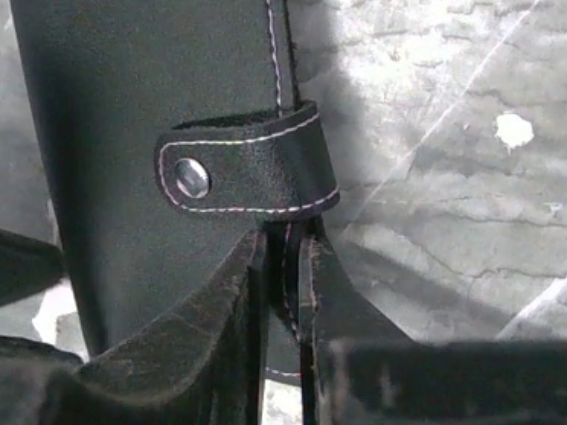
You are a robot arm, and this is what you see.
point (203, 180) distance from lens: 14 centimeters
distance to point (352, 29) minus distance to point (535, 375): 10 centimeters
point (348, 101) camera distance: 14 centimeters
